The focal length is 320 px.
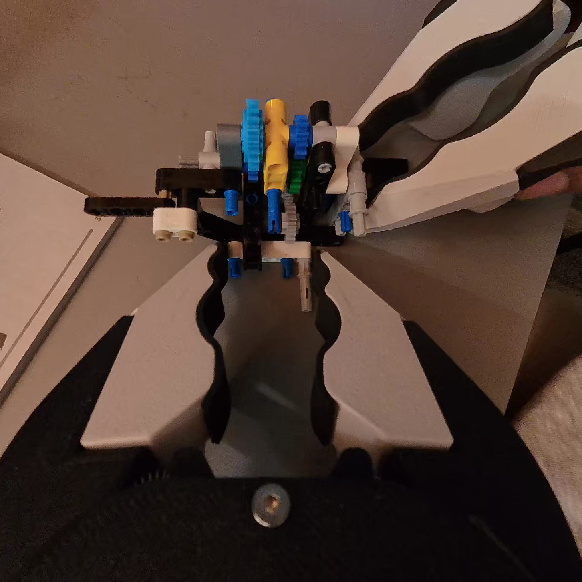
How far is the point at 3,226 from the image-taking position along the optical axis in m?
0.138

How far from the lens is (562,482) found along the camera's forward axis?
14.1 centimetres

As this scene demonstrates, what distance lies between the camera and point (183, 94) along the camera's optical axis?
0.166 metres

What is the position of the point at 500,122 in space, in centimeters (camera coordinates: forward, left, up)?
(11.0, -7.0, 5.6)

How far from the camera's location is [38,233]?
0.458 feet

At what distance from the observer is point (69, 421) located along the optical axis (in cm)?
6.4

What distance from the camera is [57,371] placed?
0.133 meters

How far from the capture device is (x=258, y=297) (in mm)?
150

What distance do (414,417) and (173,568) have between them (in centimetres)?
5.0

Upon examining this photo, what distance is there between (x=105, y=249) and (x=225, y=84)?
0.108 m

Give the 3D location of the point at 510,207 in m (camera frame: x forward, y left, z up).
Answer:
(0.176, -0.115, 0.044)

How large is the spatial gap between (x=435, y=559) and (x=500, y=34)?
0.505 ft

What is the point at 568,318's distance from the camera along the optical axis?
6.96 inches

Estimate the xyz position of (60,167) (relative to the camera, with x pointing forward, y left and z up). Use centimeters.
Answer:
(14.9, 11.2, 6.0)

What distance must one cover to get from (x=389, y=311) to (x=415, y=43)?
0.112 metres

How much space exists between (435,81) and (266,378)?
14.1 cm

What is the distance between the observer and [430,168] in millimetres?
122

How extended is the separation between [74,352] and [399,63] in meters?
0.183
